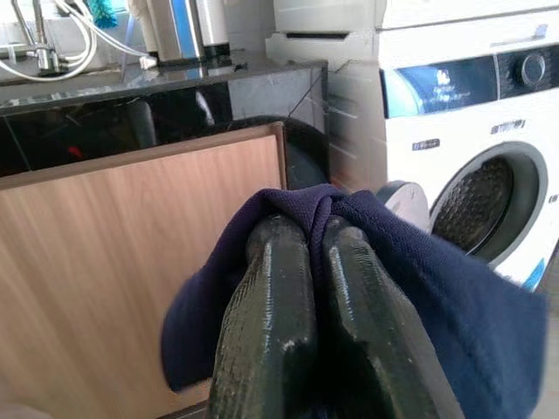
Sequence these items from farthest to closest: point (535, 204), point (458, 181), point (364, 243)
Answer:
point (535, 204) → point (458, 181) → point (364, 243)

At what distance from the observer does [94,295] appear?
25.07 inches

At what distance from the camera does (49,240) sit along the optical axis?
0.57 metres

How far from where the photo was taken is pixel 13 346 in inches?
24.94

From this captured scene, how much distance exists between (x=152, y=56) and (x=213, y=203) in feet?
1.36

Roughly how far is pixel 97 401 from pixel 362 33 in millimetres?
904

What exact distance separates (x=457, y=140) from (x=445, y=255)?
0.58 m

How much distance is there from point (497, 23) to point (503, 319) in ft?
2.11

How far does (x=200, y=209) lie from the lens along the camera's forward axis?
0.62 metres

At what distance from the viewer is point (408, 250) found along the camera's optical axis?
94 mm

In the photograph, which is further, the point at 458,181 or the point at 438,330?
the point at 458,181

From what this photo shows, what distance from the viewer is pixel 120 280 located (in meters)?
0.64

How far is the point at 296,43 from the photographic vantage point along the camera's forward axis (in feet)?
2.62

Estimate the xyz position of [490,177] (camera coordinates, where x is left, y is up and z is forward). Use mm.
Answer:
(-477, 63, 808)

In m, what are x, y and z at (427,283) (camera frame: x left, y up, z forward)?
(-0.037, -0.020, 0.091)

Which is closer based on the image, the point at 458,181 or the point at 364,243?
the point at 364,243

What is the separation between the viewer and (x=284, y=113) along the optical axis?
0.61 m

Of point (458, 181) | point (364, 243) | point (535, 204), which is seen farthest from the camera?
point (535, 204)

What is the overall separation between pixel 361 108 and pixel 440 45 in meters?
0.15

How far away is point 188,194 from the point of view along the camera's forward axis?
1.979 ft

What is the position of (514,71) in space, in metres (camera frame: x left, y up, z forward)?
(-0.398, 0.231, 0.605)

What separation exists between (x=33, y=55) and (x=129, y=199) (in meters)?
0.53

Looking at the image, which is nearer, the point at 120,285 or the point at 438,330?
the point at 438,330
